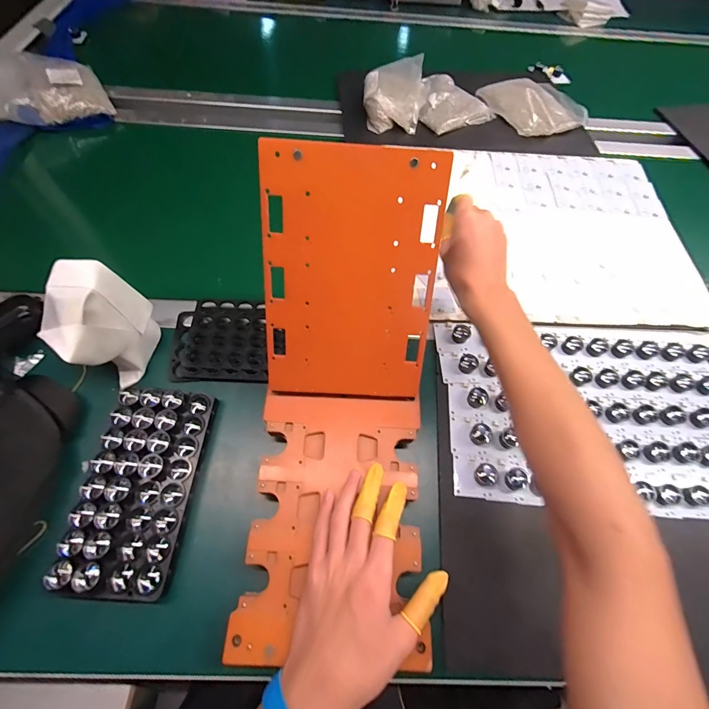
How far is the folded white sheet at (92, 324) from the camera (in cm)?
37.3
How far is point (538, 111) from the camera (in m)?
0.693
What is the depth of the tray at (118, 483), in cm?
35.4
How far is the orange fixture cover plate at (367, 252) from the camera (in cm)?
33.1
